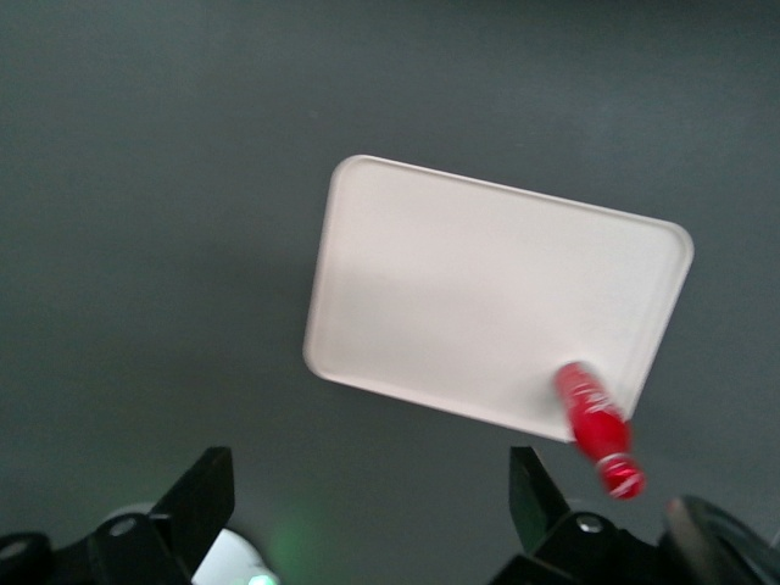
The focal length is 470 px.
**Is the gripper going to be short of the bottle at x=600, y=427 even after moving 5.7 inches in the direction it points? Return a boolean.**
True

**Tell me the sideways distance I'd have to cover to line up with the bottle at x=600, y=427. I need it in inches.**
Right: 7.2 inches.

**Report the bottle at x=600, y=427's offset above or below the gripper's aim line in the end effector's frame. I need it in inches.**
Down: 3.6 inches.

